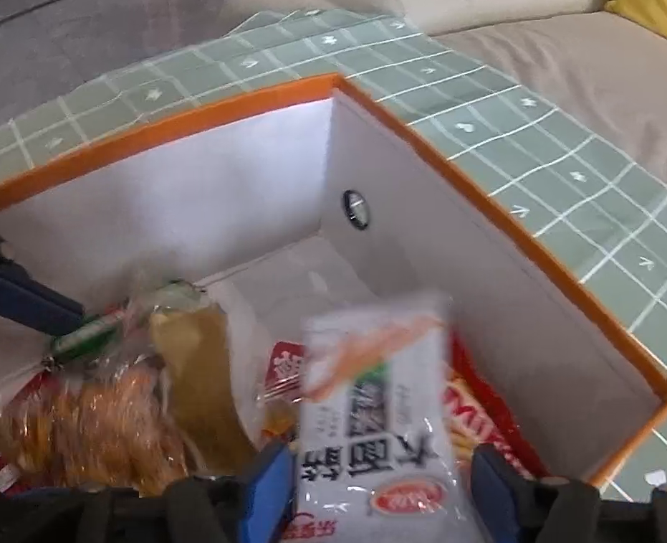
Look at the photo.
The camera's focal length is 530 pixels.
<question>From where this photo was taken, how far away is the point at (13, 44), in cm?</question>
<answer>Roughly 143.6 cm.</answer>
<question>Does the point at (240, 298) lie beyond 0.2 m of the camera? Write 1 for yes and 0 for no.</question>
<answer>1</answer>
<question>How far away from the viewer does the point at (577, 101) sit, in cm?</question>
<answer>50.0 cm.</answer>
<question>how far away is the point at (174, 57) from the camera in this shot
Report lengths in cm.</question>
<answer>Approximately 49.1 cm.</answer>
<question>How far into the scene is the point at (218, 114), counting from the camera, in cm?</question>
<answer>Somewhere near 23.4 cm.</answer>
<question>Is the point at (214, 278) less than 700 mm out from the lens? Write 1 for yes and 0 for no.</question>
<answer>1</answer>
